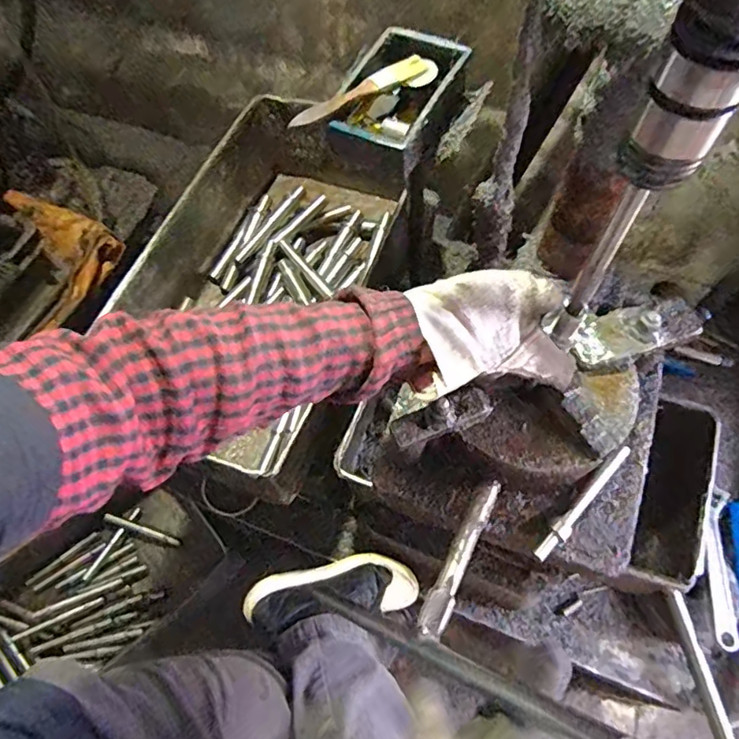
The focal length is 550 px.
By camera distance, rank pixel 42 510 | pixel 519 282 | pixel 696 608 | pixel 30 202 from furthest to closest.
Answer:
pixel 30 202 → pixel 696 608 → pixel 519 282 → pixel 42 510

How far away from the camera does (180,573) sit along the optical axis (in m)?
1.308

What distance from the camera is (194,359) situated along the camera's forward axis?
35.6cm

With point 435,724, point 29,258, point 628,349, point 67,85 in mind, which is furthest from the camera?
point 67,85

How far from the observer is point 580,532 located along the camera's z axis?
54.8 cm

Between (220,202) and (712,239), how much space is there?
1.242m

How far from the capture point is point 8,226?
1.061m

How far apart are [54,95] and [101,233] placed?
1042 millimetres

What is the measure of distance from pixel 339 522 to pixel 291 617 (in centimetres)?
22.1

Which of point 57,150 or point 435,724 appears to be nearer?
point 435,724

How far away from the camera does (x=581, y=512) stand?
21.48 inches

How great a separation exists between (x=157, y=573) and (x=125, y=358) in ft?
3.772

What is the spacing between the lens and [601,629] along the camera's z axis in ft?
2.792

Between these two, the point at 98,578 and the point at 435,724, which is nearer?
the point at 435,724

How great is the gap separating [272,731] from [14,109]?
1.225 m

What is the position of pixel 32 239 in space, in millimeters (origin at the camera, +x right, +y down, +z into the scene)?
(-618, -238, 1008)

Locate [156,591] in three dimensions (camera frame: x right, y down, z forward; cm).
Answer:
(-50.1, 52.1, 129.1)

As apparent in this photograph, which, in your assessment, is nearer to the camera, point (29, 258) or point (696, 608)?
point (696, 608)

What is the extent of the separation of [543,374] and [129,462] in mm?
324

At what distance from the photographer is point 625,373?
54.8cm

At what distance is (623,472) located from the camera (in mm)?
577

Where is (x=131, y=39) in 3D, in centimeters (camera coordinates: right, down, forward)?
(-73.2, -101.2, 168.5)

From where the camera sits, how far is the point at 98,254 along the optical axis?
3.800ft
